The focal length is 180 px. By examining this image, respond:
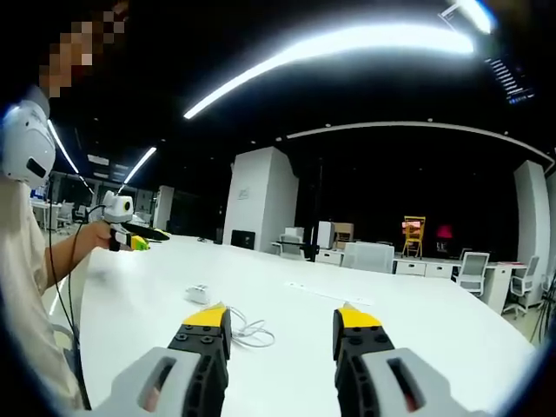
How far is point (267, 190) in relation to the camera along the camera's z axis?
124.50 inches

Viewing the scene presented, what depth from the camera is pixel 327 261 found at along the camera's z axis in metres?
2.434

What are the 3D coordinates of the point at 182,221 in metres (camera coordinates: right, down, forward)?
(-2.814, 0.024, 4.729)

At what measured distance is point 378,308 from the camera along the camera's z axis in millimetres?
392

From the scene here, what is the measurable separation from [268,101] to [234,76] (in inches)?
27.30

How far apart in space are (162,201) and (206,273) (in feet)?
16.941

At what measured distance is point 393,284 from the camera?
65.4 centimetres

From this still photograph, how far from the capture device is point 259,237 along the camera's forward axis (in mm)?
3114

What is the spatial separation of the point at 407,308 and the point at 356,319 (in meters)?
0.453

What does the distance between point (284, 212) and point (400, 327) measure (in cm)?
338.1

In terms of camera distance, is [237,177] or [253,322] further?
[237,177]

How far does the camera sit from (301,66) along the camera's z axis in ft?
5.035

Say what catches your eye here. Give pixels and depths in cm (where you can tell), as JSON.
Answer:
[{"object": "adapter", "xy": [198, 293], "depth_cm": 33.9}, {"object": "cable", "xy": [248, 331]}]

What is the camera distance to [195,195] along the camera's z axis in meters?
4.660

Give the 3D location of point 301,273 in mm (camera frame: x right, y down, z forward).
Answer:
(94, 244, 820)

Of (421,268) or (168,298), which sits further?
(421,268)

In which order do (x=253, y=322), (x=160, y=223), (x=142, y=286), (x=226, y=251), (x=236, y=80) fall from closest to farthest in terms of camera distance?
(x=253, y=322), (x=142, y=286), (x=226, y=251), (x=236, y=80), (x=160, y=223)

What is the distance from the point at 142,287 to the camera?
1.050 feet
